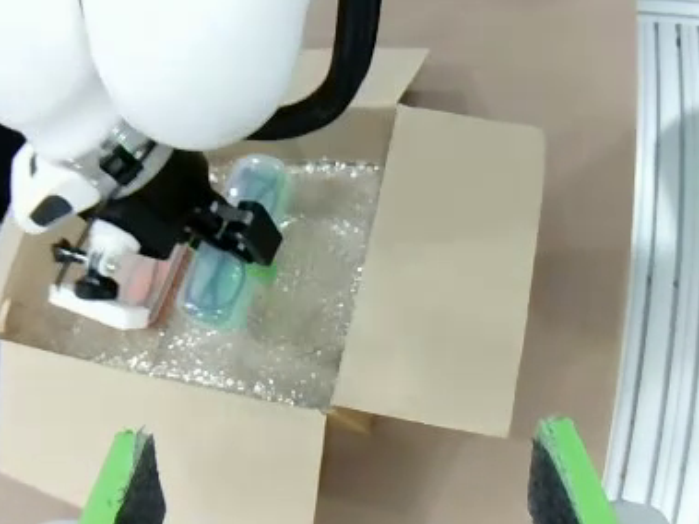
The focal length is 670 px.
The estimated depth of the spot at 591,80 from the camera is 60 cm.
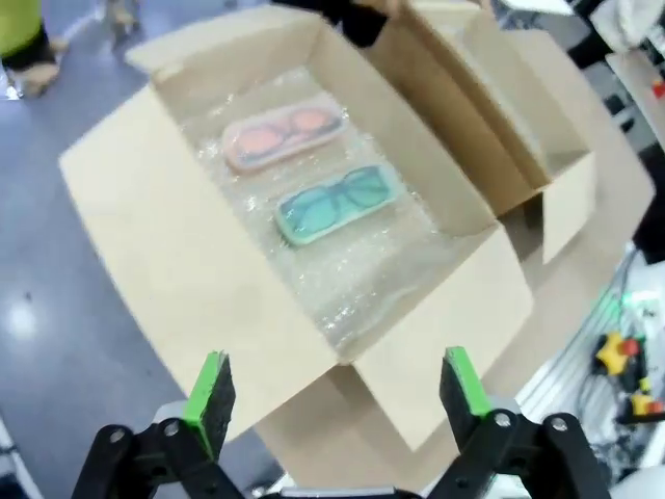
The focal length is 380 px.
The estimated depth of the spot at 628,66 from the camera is 146 cm.
